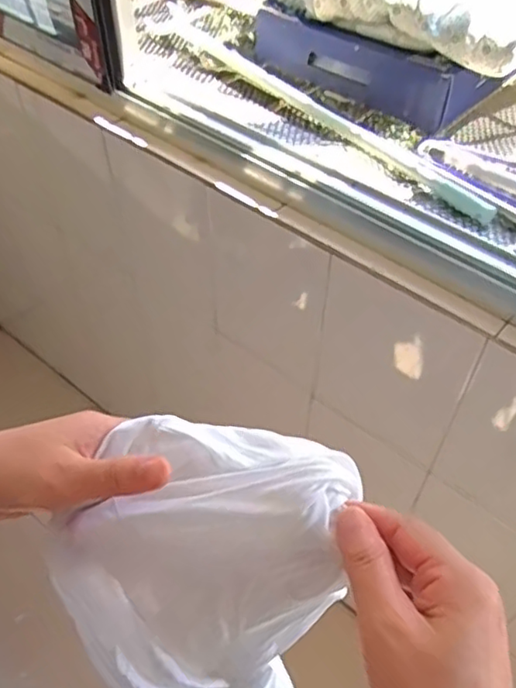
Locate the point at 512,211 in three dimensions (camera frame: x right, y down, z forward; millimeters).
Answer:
(314, -162, 767)

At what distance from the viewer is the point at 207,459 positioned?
33.7 centimetres

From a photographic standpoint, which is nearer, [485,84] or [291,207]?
[291,207]

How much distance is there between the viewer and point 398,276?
678 millimetres

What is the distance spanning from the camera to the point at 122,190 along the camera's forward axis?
5.343ft

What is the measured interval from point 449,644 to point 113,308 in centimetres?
163.5

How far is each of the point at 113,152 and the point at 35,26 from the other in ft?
2.16

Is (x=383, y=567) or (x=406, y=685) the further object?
(x=383, y=567)

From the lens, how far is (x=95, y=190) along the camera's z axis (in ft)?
5.25

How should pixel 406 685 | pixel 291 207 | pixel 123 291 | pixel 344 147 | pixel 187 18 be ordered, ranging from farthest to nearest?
pixel 123 291 > pixel 187 18 > pixel 344 147 > pixel 291 207 > pixel 406 685

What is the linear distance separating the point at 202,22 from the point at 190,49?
0.315 feet

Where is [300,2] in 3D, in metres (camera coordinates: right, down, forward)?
(0.066, -0.529, 0.990)

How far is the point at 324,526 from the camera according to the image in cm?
28.1

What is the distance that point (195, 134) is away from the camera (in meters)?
0.84

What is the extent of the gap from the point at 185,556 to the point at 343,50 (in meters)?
0.89

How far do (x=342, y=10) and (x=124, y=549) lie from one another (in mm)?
888

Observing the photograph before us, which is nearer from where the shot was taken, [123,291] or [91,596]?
[91,596]

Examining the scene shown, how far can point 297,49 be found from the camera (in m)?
1.03

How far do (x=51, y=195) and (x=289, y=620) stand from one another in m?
1.42

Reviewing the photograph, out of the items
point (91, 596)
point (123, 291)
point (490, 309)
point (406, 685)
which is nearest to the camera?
point (406, 685)

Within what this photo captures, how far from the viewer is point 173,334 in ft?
5.98

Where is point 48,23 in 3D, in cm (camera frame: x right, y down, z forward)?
(-28.9, -44.0, 88.3)

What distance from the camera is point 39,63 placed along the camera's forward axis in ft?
3.08
